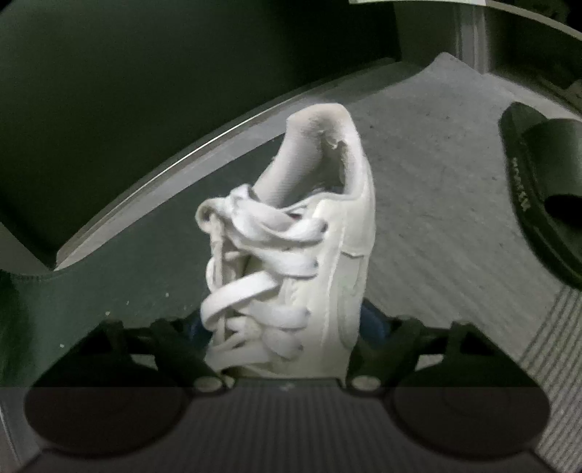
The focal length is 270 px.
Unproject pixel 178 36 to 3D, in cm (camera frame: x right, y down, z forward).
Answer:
(-17.5, -32.1, 30.8)

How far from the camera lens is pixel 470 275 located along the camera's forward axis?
18.3 centimetres

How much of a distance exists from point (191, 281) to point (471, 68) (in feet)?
2.071

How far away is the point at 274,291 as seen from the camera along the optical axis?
3.94 inches

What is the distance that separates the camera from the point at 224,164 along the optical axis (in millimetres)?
367

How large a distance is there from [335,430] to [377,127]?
0.362m

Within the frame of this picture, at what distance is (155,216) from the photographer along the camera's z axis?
333mm

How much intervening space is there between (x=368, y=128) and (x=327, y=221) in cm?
28.7

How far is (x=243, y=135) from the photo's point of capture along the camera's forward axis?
40.6 cm

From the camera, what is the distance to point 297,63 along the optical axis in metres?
0.435

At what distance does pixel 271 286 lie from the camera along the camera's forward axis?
0.099 meters

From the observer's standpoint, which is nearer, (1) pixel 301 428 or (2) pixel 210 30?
(1) pixel 301 428

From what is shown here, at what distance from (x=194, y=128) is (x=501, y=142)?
47.8 cm

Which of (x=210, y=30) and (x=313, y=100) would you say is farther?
(x=313, y=100)

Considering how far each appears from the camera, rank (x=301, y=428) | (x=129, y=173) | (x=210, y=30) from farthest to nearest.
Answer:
(x=129, y=173) > (x=210, y=30) > (x=301, y=428)

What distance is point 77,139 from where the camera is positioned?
1.028 feet

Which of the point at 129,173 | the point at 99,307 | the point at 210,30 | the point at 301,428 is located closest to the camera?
the point at 301,428

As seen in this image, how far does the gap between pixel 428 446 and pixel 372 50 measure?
2.182 ft

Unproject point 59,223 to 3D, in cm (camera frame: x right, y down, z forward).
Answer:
(-42.3, -3.2, 36.2)

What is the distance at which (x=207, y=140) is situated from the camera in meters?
0.428

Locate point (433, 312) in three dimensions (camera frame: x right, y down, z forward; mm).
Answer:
(107, 53, 177)

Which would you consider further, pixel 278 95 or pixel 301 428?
pixel 278 95

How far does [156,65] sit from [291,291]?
42.4cm
